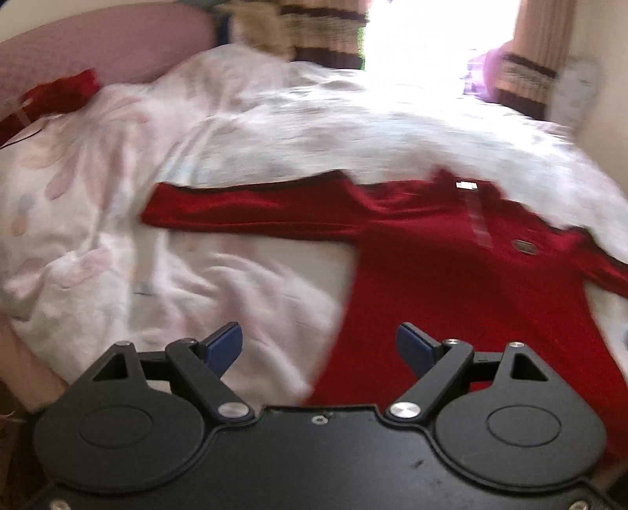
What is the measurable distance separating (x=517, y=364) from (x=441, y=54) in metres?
2.88

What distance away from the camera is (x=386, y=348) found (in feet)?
0.84

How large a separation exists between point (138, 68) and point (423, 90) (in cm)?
115.9

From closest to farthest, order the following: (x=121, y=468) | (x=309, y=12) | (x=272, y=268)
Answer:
1. (x=121, y=468)
2. (x=272, y=268)
3. (x=309, y=12)

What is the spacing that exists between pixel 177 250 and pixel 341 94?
78.5 cm

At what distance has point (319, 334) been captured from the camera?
246 mm

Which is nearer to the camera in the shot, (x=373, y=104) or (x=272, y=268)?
(x=272, y=268)

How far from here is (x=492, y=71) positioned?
63.48 inches

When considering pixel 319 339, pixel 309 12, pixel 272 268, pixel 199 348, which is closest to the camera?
pixel 199 348

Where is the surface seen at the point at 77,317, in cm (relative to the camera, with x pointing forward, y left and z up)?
(20.1, 23.5, -5.6)

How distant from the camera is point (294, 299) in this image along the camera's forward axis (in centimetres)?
26.4

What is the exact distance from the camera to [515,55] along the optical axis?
4.463ft

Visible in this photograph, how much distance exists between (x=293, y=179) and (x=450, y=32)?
2645 mm

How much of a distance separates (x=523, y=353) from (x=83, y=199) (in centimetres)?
51.5

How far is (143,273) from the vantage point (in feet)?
0.89

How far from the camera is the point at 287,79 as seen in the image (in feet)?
3.42

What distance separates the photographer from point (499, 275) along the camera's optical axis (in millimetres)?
338

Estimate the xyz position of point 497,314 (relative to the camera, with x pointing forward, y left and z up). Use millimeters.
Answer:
(295, -201, -66)

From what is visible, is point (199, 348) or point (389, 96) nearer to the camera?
point (199, 348)

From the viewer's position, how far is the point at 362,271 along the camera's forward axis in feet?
1.07

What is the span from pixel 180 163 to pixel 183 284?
301 mm

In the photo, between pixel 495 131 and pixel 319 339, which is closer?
pixel 319 339

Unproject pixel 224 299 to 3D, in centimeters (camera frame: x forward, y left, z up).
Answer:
(25.8, 9.2, -3.8)
